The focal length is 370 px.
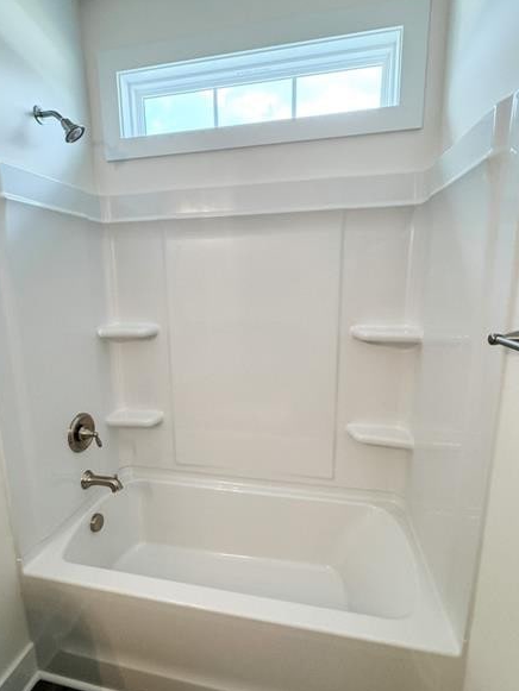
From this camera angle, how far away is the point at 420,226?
148cm

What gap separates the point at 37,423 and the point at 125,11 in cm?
168

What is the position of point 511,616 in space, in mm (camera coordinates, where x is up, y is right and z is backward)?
(-569, 522, -800)

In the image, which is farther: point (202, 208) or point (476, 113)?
point (202, 208)

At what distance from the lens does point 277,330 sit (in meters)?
1.64

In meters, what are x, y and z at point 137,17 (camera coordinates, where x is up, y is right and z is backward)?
(1.33, -0.50, -1.50)

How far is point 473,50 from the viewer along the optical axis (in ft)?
3.67

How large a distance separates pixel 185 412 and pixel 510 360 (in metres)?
1.35

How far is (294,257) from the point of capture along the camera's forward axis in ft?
5.21

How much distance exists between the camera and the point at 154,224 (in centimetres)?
165

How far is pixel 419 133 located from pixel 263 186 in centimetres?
60

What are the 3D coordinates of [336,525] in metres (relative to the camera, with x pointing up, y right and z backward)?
(-0.82, 0.34, -1.69)

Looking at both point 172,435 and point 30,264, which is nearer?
point 30,264

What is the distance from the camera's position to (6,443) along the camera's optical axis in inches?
45.1

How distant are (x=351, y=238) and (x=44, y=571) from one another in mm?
1680

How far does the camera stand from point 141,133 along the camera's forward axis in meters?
1.67

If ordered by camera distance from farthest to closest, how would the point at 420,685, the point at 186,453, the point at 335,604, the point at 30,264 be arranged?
the point at 186,453 > the point at 335,604 > the point at 30,264 > the point at 420,685

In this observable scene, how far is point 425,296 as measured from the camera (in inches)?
57.3

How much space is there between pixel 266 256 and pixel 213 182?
0.39 m

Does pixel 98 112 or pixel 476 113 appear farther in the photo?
pixel 98 112

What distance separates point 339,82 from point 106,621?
218 cm

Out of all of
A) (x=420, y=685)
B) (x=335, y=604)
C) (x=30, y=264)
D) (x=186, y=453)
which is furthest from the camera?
(x=186, y=453)

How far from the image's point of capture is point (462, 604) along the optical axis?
1.00 metres
